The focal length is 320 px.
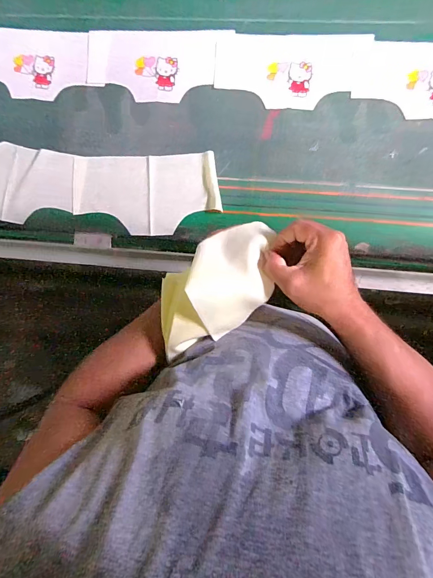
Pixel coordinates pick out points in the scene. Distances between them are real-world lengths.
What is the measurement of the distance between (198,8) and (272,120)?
0.423m

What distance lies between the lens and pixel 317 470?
10.28 inches

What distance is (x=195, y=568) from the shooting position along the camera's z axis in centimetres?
19.9

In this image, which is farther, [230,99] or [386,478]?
[230,99]

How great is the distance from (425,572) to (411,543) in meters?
0.015

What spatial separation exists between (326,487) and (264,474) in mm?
48

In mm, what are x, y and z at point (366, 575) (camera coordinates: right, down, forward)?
(95, 181, 203)

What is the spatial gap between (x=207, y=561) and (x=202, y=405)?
12.8cm

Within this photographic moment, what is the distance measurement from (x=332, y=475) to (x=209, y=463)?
0.099 metres

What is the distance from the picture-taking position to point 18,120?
0.657 meters

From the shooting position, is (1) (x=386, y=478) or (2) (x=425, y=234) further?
(2) (x=425, y=234)

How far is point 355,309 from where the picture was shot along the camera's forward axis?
36.1cm

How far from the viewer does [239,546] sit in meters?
0.210

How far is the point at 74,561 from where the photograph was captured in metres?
0.212

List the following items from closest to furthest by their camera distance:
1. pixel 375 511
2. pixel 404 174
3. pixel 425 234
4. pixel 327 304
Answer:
pixel 375 511 → pixel 327 304 → pixel 404 174 → pixel 425 234

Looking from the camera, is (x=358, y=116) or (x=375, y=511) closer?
(x=375, y=511)

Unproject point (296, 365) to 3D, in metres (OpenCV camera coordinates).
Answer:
(0.093, 0.088, 0.373)

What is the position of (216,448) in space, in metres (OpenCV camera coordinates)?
(0.000, 0.136, 0.274)

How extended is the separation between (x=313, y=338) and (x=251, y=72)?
1.654ft

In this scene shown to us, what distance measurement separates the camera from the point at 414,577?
0.206 metres

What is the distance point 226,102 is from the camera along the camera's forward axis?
61.0cm

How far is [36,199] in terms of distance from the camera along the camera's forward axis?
64.2 centimetres

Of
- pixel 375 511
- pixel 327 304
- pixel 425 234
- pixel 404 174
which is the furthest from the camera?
pixel 425 234
